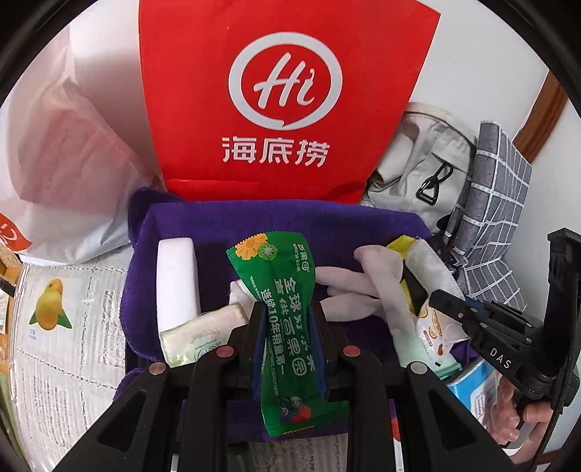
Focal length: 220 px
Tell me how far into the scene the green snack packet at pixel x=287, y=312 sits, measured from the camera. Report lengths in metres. 0.121 metres
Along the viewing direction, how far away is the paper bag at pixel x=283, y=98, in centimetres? 14.1 centimetres
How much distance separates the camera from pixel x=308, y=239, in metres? 0.244 metres
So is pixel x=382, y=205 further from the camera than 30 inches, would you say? No
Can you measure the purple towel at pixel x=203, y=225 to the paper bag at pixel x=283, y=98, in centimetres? 14.0 centimetres
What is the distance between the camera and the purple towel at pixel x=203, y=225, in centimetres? 21.1 centimetres
